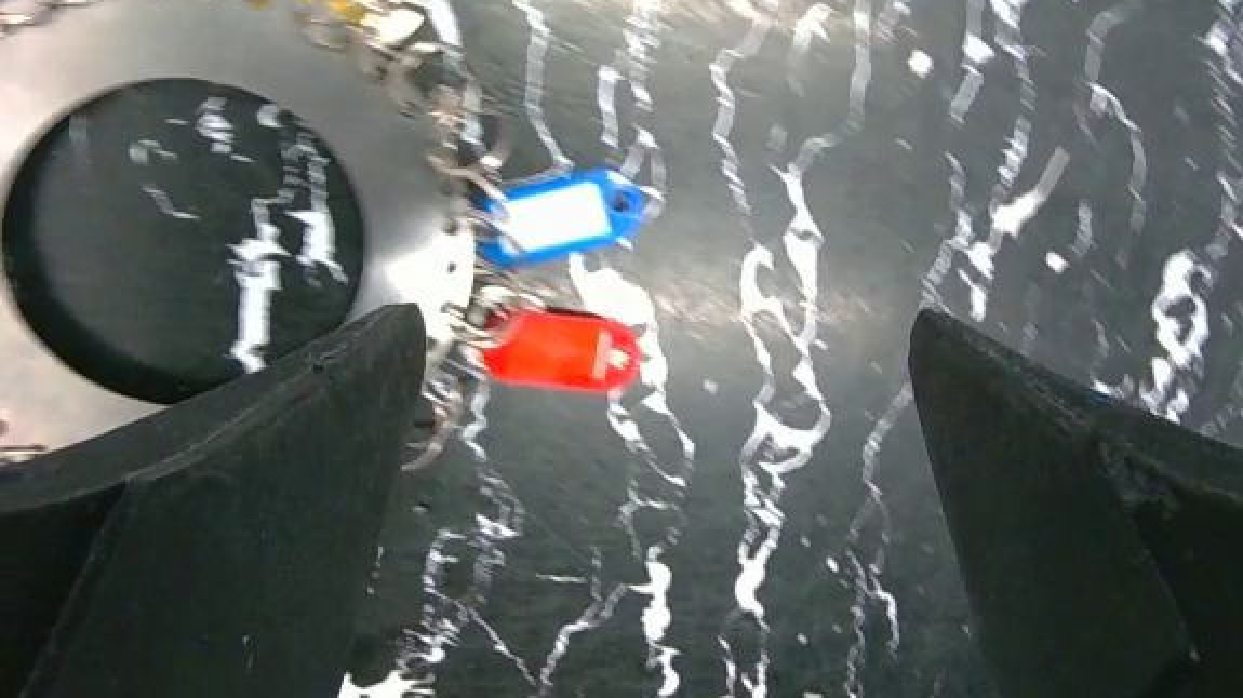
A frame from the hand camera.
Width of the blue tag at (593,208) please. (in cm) 2.1 centimeters, roughly.
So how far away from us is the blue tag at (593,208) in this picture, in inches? Maybe 9.7 inches.
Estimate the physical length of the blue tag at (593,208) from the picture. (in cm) Approximately 4.3 centimeters.
